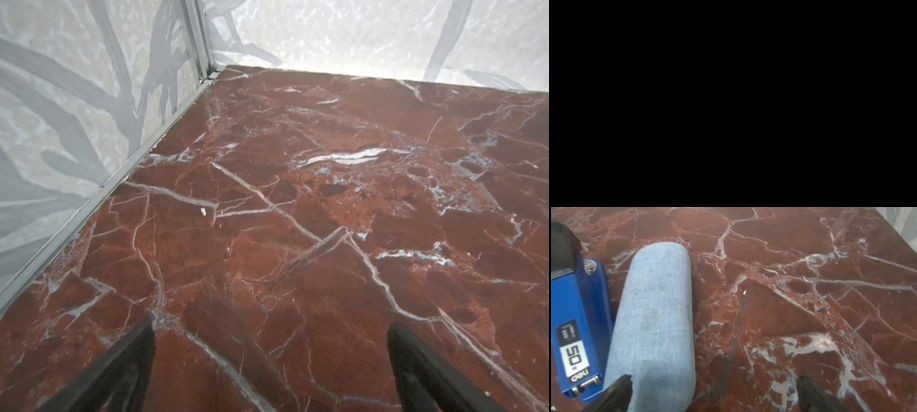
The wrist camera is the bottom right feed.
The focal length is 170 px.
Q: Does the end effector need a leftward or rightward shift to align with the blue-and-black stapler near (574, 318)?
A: left
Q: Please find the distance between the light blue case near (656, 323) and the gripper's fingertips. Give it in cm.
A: 5.9 centimeters
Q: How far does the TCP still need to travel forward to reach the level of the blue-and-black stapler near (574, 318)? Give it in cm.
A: 3.9 centimeters
